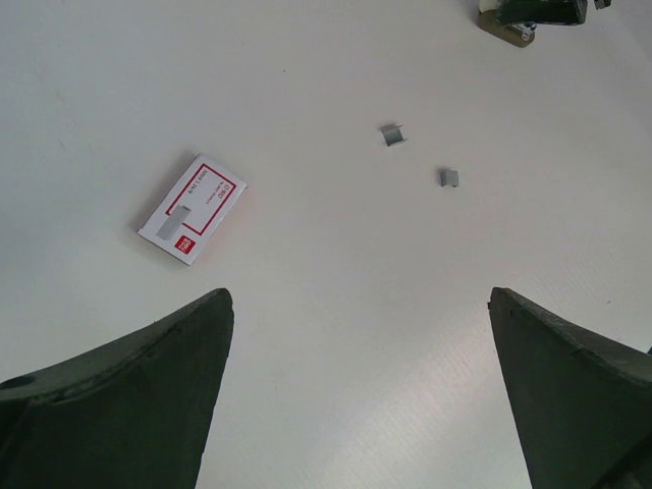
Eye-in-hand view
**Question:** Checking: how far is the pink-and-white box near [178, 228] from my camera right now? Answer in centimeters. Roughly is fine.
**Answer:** 29 centimeters

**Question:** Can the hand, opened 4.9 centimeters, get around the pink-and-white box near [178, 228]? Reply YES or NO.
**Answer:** YES

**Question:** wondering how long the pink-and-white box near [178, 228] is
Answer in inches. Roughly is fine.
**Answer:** 3 inches

